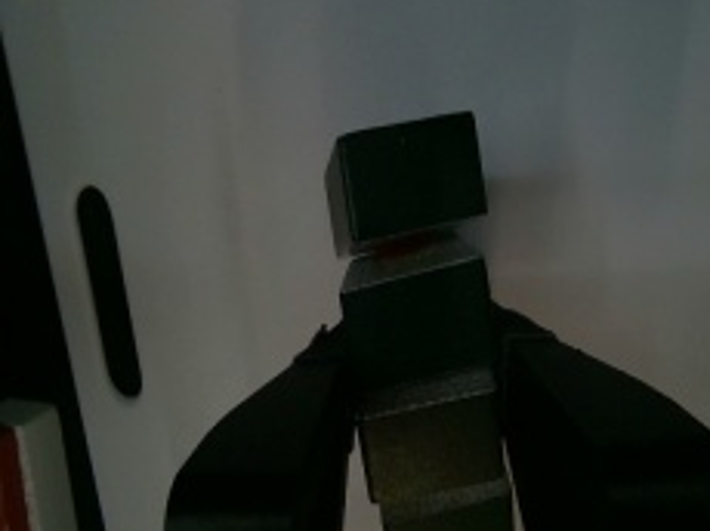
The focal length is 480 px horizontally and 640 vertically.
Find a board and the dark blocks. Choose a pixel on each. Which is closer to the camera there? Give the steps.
Board: pixel (523, 7), depth ~ 16.8 cm
Dark blocks: pixel (412, 192), depth ~ 11.2 cm
Compare the depths: 11.2 < 16.8
Closer to the camera: dark blocks
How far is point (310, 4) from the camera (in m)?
0.183
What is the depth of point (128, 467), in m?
0.241
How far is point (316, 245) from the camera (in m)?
0.199
